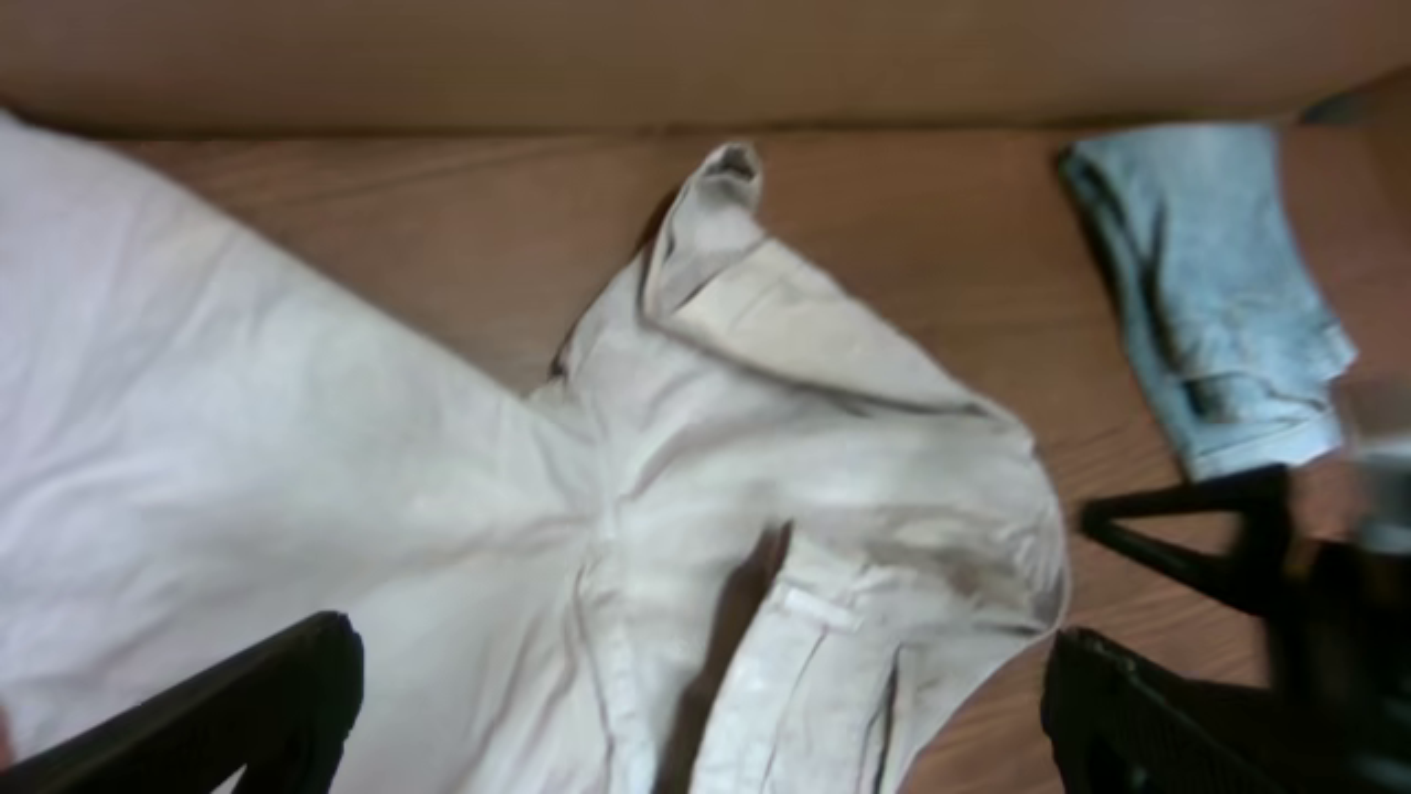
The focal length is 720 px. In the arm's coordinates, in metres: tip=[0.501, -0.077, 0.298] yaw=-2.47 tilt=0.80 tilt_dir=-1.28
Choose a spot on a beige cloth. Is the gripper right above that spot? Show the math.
Beige cloth: at (688, 570)
Spot straight below the gripper: (498, 610)
Error right in the picture ~ 0.098 m
Error up in the picture ~ 0.022 m
Picture right, in the arm's axes = (cos(yaw), sin(yaw)) = (cos(-2.47), sin(-2.47)) = (-0.783, -0.622)
Picture up, in the arm's axes = (-sin(yaw), cos(yaw)) = (0.622, -0.783)
Move = error right * picture right + error up * picture up = 0.098 * (-0.783, -0.622) + 0.022 * (0.622, -0.783) = (-0.063, -0.078) m
Target = tip + move = (0.501, -0.077) + (-0.063, -0.078) = (0.438, -0.155) m
Length of the move = sqrt((-0.063)**2 + (-0.078)**2) = 0.100 m
Lined up (within 0.02 m)? 0.100 >= 0.02, so no
